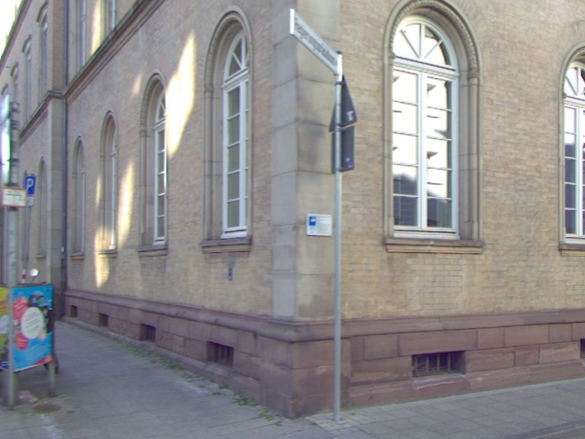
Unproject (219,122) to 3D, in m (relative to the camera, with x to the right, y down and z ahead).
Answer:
(-0.99, -1.26, 8.73)

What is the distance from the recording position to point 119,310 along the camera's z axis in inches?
464

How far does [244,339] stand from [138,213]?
15.6ft

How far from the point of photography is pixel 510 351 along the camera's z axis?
785cm

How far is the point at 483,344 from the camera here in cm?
760

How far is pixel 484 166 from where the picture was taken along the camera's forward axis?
7885 millimetres

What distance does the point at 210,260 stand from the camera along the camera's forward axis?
27.3 feet

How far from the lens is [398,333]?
6954 mm

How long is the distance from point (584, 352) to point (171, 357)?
19.4 ft

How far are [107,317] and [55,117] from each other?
275 inches

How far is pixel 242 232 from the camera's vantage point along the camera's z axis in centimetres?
748

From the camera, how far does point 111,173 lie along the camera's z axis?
13959 millimetres

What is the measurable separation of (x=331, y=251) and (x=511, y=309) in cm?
321

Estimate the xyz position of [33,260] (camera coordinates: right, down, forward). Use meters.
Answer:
(-7.76, 1.21, 19.29)

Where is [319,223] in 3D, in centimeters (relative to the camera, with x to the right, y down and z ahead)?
(29, 5, 656)

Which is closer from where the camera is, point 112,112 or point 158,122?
point 158,122

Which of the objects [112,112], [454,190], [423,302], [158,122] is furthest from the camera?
[112,112]

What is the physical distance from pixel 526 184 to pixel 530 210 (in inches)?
13.1

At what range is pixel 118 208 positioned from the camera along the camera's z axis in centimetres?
1229

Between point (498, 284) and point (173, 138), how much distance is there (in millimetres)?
5169

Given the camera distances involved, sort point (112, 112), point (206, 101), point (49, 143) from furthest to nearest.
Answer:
point (49, 143) > point (112, 112) > point (206, 101)

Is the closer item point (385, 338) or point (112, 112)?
point (385, 338)
